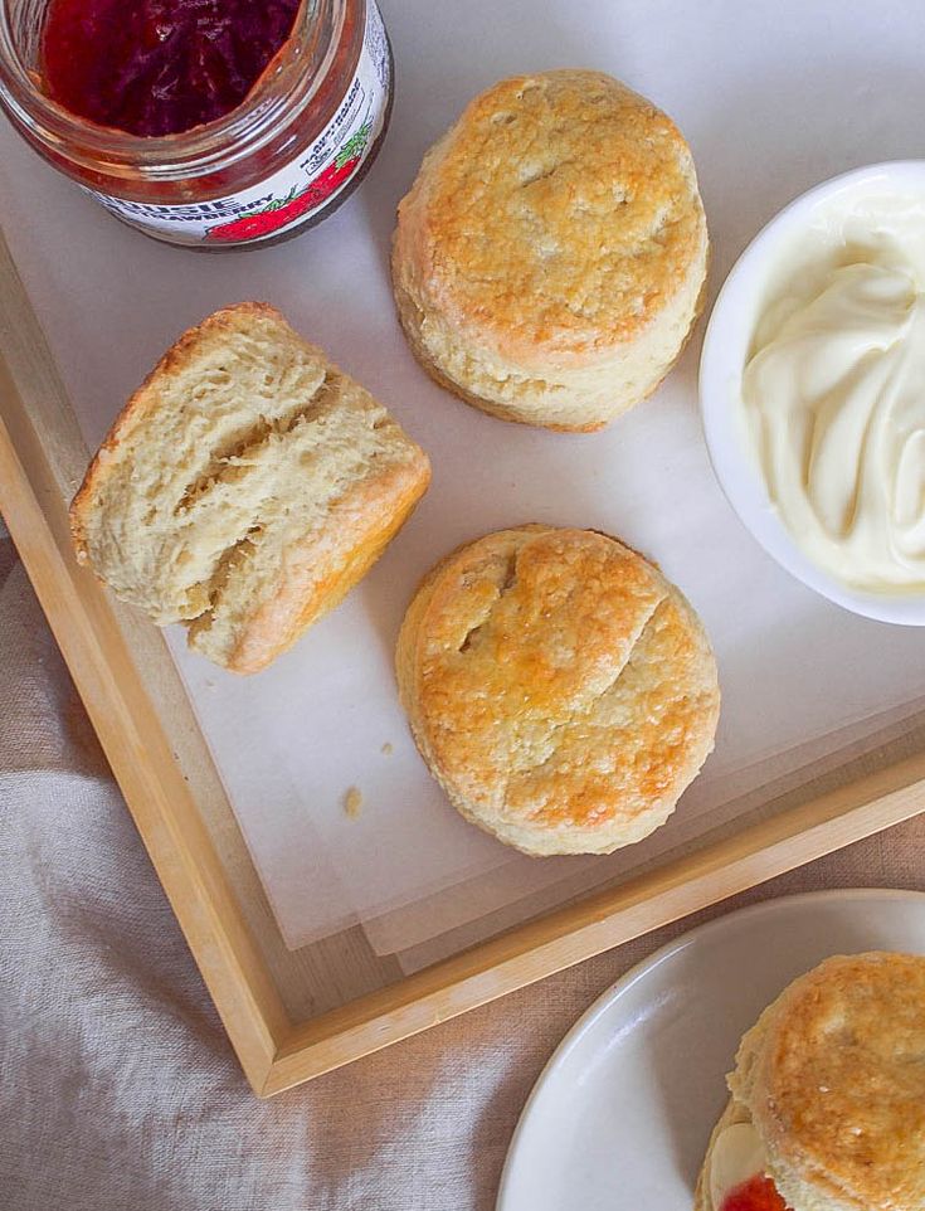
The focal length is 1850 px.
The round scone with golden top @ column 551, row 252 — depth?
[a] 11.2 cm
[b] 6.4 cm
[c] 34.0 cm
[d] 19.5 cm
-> c
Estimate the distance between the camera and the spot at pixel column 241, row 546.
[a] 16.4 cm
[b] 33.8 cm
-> b
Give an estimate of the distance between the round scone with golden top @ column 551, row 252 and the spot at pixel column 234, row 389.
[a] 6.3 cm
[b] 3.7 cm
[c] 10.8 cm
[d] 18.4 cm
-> a
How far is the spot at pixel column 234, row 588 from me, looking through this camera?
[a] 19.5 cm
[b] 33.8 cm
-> b
